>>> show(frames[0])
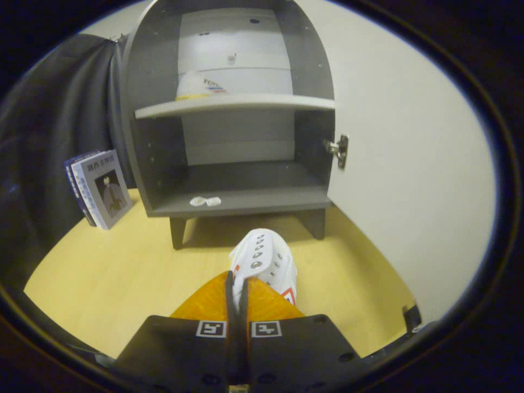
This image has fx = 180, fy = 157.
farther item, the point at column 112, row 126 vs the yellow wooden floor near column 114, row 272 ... The point at column 112, row 126
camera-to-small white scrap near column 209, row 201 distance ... 29.4 cm
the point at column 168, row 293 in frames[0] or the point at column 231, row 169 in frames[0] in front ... The point at column 168, row 293 in frames[0]
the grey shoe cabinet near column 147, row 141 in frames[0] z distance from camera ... 25.6 cm
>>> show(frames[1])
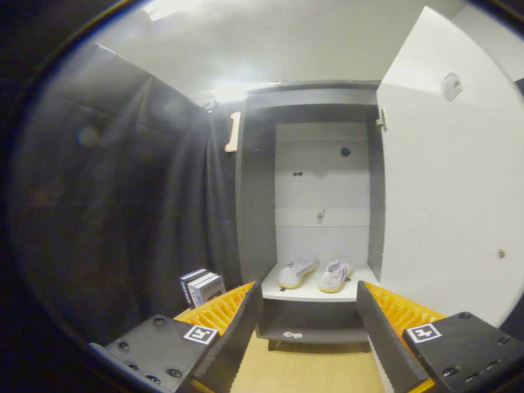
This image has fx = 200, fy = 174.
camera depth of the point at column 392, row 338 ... 5.2 cm
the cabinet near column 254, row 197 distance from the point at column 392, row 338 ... 50.6 cm
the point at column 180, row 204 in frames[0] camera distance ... 28.7 cm
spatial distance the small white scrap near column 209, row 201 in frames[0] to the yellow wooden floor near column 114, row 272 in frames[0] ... 27.5 cm
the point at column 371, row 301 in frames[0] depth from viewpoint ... 21.8 cm
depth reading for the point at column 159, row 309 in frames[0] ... 19.5 cm
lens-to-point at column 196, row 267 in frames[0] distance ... 29.9 cm
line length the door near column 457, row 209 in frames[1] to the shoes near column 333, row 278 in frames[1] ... 40.0 cm
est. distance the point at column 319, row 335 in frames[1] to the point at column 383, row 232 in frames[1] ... 40.5 cm
